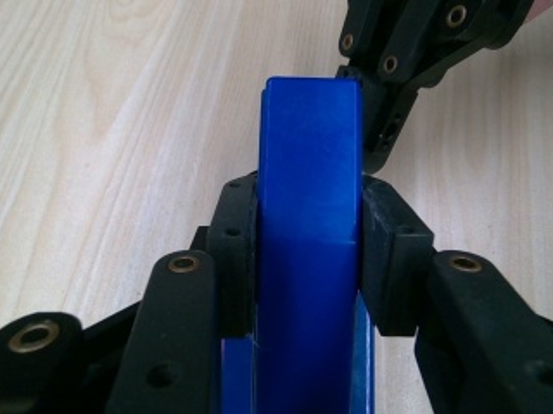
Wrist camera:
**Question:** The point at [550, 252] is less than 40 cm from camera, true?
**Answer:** yes

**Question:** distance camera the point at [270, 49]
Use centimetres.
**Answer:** 19.6 cm

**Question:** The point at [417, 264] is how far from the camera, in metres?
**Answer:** 0.073 m

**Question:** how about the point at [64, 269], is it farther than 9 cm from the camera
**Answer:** yes

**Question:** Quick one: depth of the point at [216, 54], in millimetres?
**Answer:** 196 mm

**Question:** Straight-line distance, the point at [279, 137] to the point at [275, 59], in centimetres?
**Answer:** 12.9 cm

